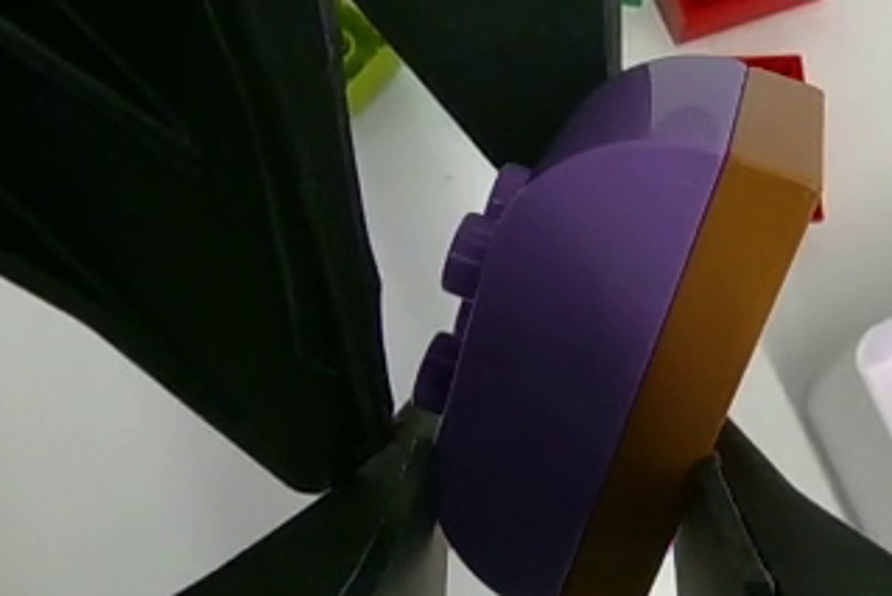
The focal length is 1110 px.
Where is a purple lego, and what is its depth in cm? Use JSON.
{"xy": [566, 270], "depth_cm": 10.9}
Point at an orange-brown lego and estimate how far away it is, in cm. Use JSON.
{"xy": [770, 186], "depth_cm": 10.2}
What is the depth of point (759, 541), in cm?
9.5
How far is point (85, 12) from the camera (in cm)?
8.9
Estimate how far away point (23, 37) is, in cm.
9.0
